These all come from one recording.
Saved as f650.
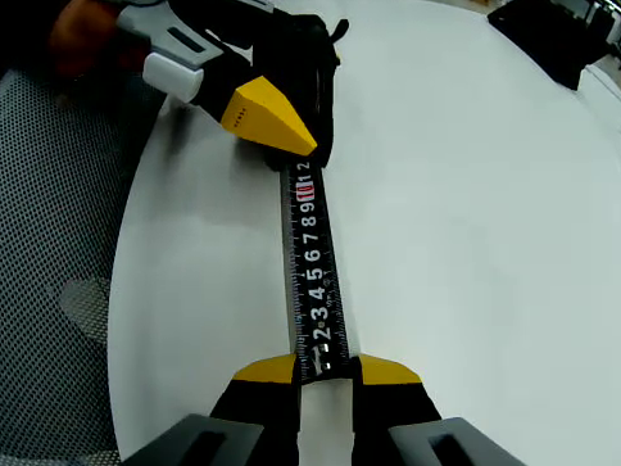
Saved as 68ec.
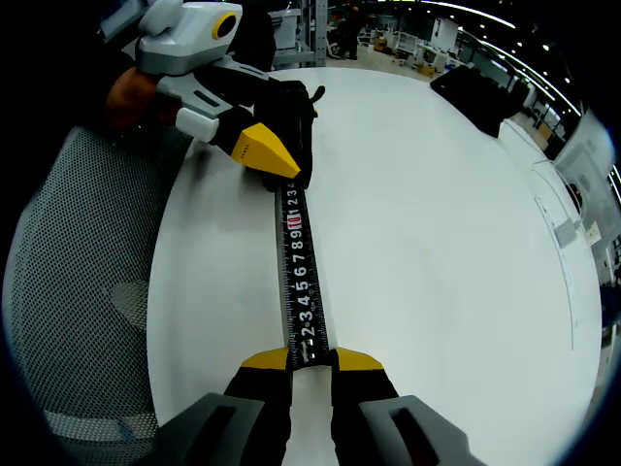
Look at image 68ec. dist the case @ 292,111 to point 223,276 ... 140 millimetres
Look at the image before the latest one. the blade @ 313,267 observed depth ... 123 millimetres
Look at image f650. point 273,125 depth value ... 127 millimetres
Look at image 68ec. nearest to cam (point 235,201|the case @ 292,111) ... the case @ 292,111
